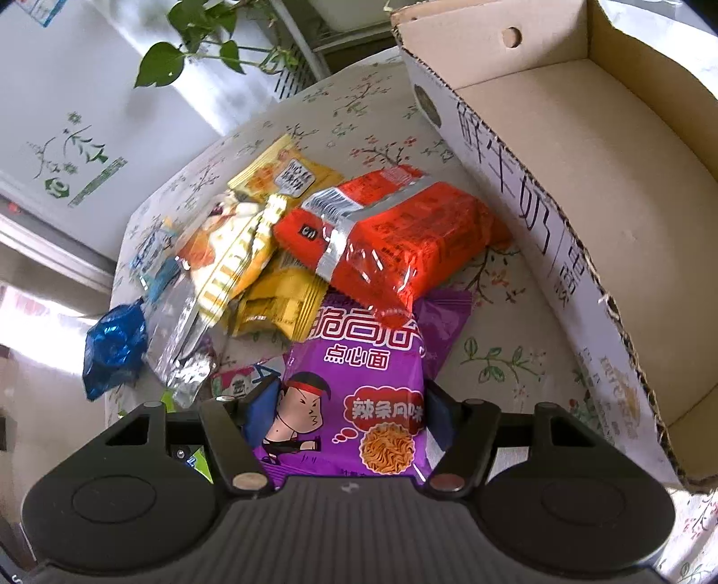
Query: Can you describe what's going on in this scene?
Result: A black gripper reaches over a pile of colourful packaged snacks on a table with a floral-patterned cover. An open, empty-looking cardboard box sits to the right. Behind the table are a pale surface with a green plant design and some trailing leaves.
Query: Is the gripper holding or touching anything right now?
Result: Yes, its fingers are on either side of a purple snack packet with a cartoon character on it.
Query: Find the depth of the point at (176, 386).
Result: 194 millimetres or so.
Query: please estimate depth for the point at (600, 368)
Result: I'd estimate 106 millimetres.
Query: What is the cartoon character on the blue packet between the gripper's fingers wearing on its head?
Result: That packet is purple, not blue; the character wears a dark headband.
Query: Is the shiny purple noodle packet near (359, 387) farther from the camera than the open brown cardboard box near (584, 180)?
Result: Nope
Query: Distance of the point at (198, 156) from the lens?
Result: 360 millimetres from the camera.
